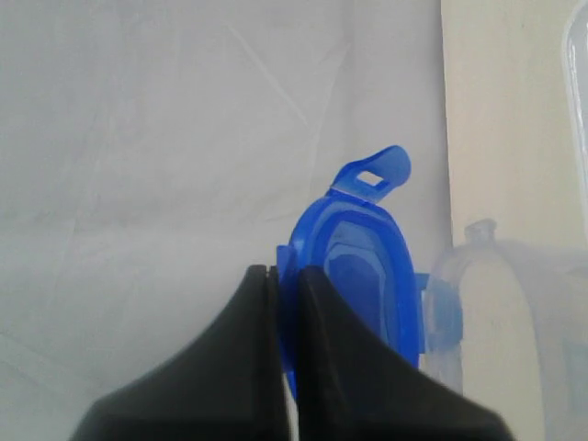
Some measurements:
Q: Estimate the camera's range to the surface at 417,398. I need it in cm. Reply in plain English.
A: The depth of the surface at 417,398 is 6.3 centimetres.
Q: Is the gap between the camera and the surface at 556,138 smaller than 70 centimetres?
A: yes
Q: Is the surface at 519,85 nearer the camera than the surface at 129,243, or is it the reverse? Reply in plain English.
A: In the depth comparison of the surface at 519,85 and the surface at 129,243, the closer one is the surface at 519,85.
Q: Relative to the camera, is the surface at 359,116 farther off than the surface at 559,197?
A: yes
